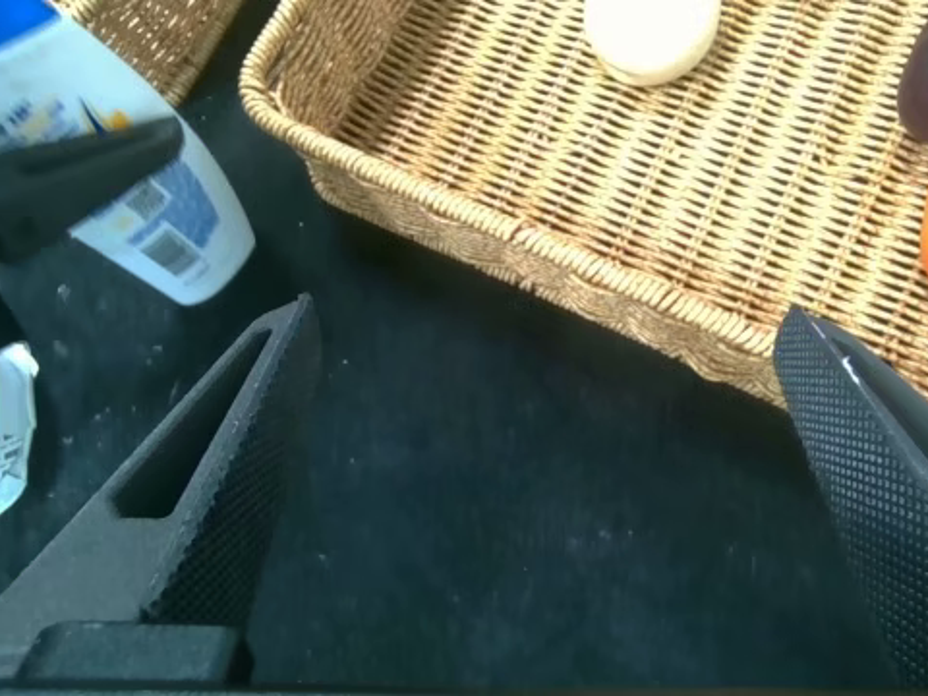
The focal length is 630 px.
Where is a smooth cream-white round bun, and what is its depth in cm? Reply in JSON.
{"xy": [648, 35], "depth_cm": 26.4}
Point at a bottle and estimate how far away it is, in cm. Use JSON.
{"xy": [8, 80], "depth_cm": 17.2}
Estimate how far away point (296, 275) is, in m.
0.300
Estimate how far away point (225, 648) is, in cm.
6.2
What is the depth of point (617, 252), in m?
0.273
